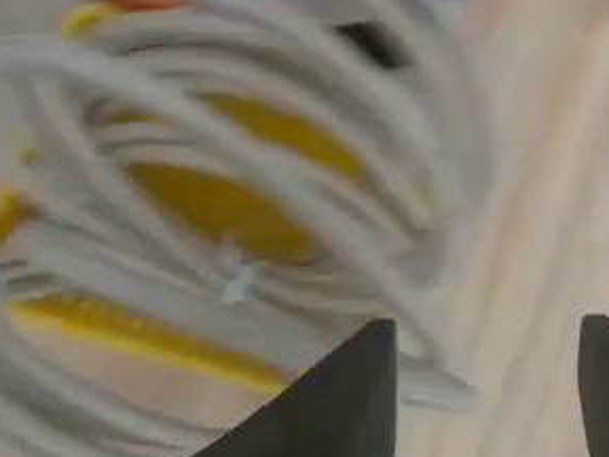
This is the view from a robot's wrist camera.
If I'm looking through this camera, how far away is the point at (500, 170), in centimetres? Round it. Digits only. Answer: 37
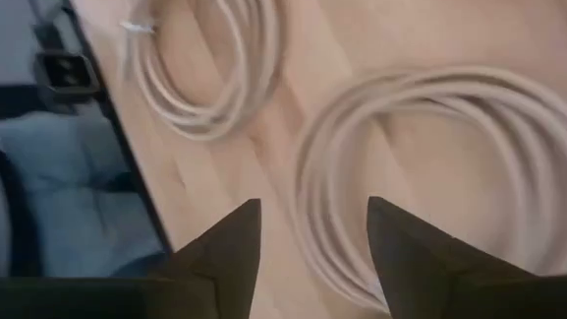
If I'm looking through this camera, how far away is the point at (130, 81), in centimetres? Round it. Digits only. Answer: 31
